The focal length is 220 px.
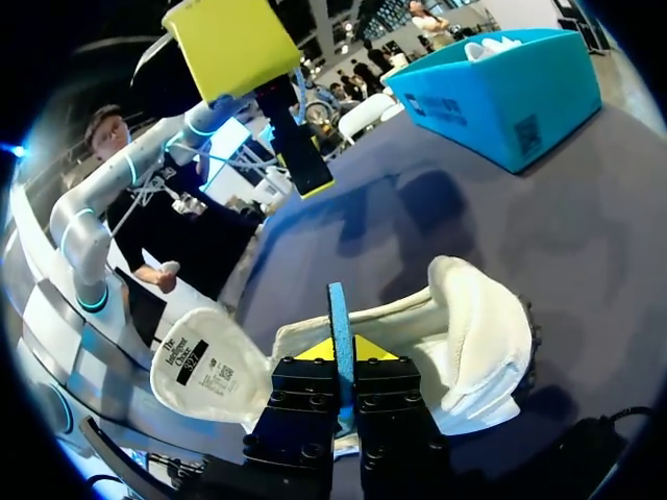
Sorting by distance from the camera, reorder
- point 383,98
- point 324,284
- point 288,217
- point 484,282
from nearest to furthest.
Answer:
point 484,282, point 324,284, point 288,217, point 383,98

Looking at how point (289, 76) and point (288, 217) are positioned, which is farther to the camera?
point (288, 217)

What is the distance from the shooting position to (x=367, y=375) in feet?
0.243

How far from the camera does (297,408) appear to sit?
6.0 centimetres

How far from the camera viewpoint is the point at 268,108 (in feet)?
0.390

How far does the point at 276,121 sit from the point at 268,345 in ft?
1.096

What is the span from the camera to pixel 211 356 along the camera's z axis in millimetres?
115

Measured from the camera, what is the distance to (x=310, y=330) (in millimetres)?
123

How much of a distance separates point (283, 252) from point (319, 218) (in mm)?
124

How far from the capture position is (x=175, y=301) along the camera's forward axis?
6.866 ft

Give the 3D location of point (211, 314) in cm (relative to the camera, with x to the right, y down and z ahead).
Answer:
(-8.4, 3.6, 11.3)

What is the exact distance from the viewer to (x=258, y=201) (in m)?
4.288

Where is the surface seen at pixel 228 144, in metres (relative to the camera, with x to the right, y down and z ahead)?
(-0.983, -0.925, 1.451)

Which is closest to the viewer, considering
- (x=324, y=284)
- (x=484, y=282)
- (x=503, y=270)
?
(x=484, y=282)

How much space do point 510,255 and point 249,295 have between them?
55.5cm

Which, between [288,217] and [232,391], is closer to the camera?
[232,391]

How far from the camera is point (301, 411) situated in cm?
5.9

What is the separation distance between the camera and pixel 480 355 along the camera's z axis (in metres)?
0.065

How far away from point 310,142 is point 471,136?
0.821 ft

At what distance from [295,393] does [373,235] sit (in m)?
0.268

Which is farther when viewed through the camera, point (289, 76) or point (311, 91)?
point (311, 91)

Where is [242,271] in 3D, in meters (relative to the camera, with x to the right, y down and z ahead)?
(-0.369, 0.054, 0.706)

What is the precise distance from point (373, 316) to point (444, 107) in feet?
1.019
